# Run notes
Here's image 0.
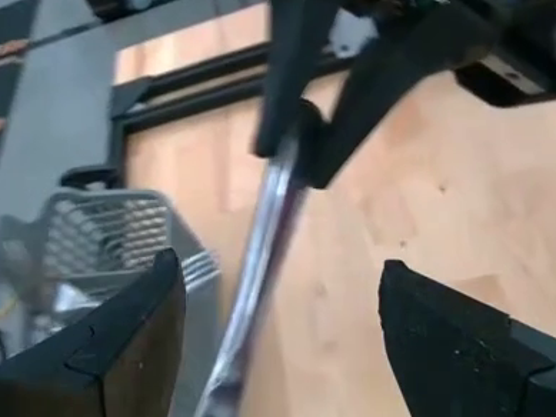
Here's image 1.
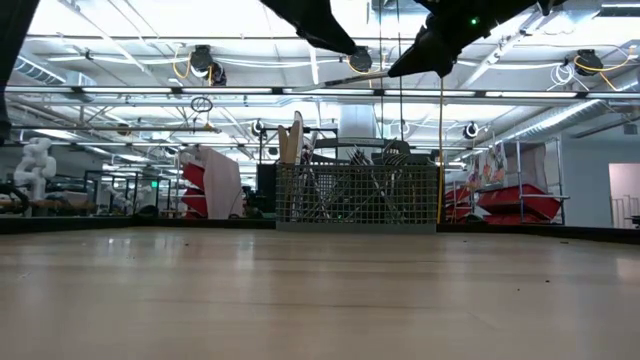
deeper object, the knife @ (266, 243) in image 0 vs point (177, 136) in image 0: point (177, 136) in image 0
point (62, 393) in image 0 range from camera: 47 millimetres
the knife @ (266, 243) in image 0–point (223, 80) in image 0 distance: 470 millimetres
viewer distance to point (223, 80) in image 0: 586 millimetres
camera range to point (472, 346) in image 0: 75 millimetres
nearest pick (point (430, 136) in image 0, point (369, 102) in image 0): point (369, 102) in image 0
